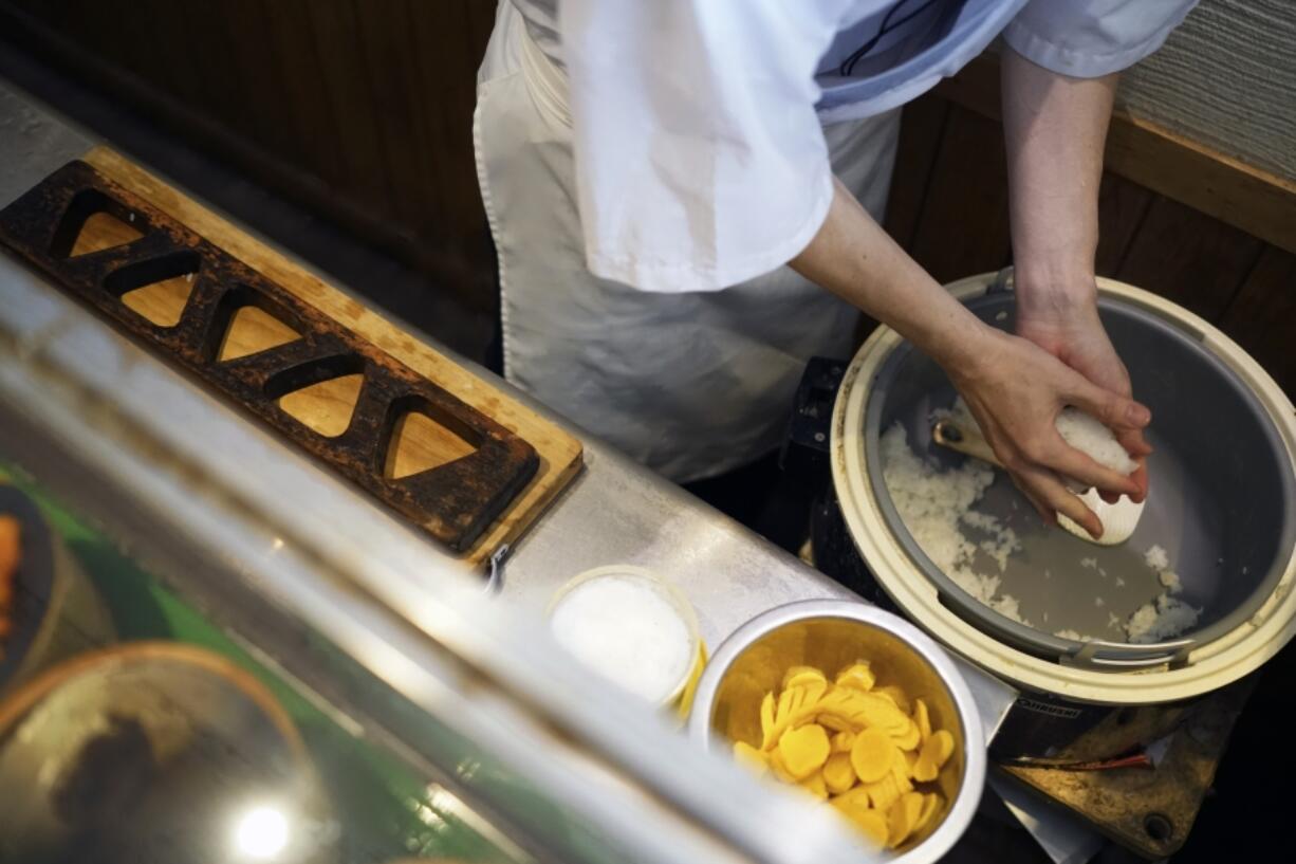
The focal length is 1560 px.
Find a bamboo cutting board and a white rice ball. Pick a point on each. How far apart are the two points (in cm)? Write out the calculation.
Bamboo cutting board: at (343, 388), depth ≈ 109.1 cm
White rice ball: at (1094, 440), depth ≈ 114.4 cm
Offset in the image plane ≈ 54.3 cm
Depth offset = 114.4 - 109.1 = 5.3 cm
Straight-line distance = sqrt(offset in the image plane^2 + depth offset^2) = sqrt(54.3^2 + 5.3^2) = 54.6 cm
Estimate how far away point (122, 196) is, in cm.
114.9
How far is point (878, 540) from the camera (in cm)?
108.7
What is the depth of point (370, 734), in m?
0.781
